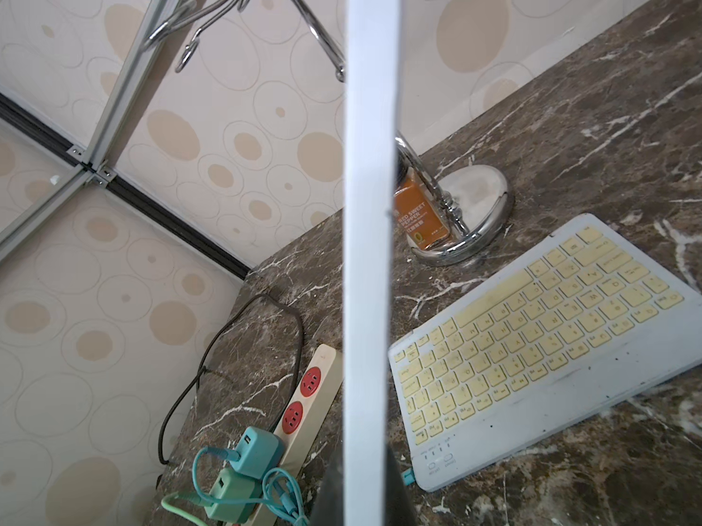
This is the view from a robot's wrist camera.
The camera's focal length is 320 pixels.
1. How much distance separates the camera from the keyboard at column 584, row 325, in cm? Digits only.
25.3
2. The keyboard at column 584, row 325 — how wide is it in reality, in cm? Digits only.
14.9
